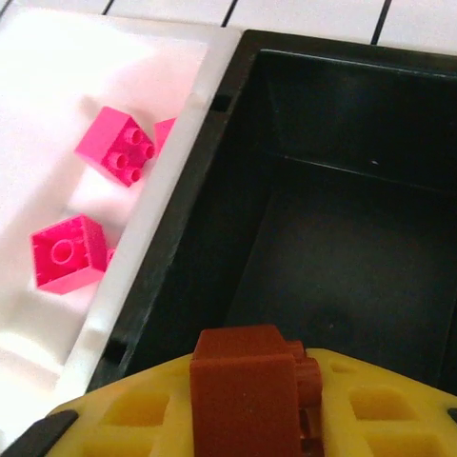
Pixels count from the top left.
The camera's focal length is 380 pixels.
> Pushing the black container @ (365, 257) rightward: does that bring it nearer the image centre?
No.
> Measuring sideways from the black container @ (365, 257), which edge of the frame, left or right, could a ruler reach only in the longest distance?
Left.
